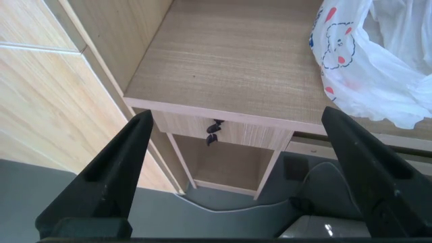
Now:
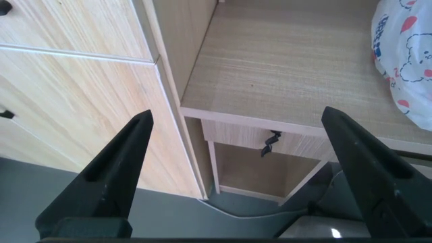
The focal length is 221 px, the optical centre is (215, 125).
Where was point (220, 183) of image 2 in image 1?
[194, 178]
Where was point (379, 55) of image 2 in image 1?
[312, 45]
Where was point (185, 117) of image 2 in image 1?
[133, 107]
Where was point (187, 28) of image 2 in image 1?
[126, 22]
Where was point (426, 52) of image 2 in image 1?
[339, 40]
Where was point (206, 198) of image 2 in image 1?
[182, 192]
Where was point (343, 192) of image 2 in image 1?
[318, 185]
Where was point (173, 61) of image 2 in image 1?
[106, 51]
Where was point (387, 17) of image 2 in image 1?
[322, 10]
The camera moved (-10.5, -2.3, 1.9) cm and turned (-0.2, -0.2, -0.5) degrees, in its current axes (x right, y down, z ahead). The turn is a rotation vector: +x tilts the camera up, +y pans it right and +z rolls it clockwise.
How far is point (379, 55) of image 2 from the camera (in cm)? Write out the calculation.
Same point in image 1: (312, 45)
Lens distortion: small
Corrected for the turn = (312, 45) rotated by (0.2, 0.2, 0.5) degrees = (314, 45)
Parallax in x = 314 - 379 = -65 px
Pixels from centre = 314 - 215 = 99 px
Depth = (focal length * move right - pixels from centre * move ahead) / parallax = (221 * (-10.5) - 99 * 1.9) / (-65) = (-2320.5 - 188.1) / (-65) = -2508.6 / (-65) = 38.6 cm
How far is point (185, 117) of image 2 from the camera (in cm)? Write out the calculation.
Same point in image 1: (133, 107)
Lens distortion: small
Corrected for the turn = (133, 107) rotated by (0.2, 0.2, 0.5) degrees = (134, 106)
Parallax in x = 134 - 185 = -51 px
Pixels from centre = 134 - 215 = -81 px
Depth = (focal length * move right - pixels from centre * move ahead) / parallax = (221 * (-10.5) - (-81) * 1.9) / (-51) = (-2320.5 - (-153.9)) / (-51) = -2166.6 / (-51) = 42.5 cm
